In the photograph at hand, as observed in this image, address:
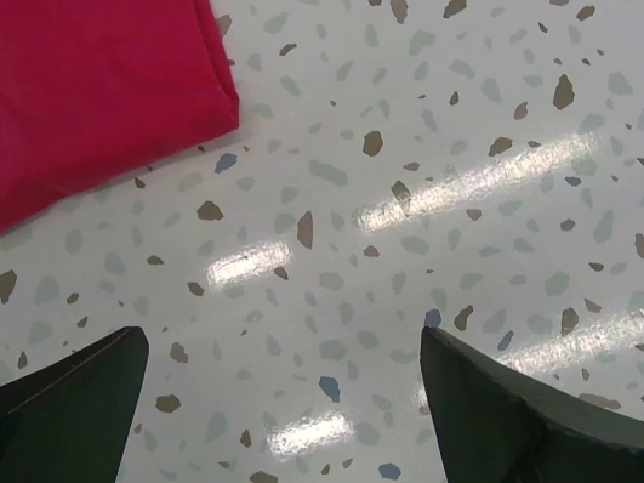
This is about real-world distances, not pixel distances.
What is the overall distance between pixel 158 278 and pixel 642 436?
13.07 inches

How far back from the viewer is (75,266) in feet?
1.169

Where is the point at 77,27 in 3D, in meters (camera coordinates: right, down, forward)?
(-0.180, -0.157, 0.344)

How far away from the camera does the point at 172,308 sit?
0.351 m

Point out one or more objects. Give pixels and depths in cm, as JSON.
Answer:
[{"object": "crimson t-shirt", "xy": [57, 84], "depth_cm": 33.9}]

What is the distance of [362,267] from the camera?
34.6cm

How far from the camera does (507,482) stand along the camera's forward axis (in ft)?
0.283

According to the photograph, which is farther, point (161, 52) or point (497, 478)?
point (161, 52)

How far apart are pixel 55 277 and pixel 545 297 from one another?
1.202ft

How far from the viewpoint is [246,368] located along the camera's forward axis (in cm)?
34.6

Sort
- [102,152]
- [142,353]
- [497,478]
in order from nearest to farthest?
[497,478]
[142,353]
[102,152]

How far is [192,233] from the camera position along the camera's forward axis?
35.3 cm

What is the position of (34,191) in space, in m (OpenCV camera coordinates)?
(-0.209, -0.036, 0.335)

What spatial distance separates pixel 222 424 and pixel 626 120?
0.366 meters

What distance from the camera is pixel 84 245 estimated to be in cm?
35.7

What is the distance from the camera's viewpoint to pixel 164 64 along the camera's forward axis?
1.096ft

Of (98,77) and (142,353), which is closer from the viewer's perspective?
(142,353)

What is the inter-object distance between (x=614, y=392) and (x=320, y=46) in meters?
0.327
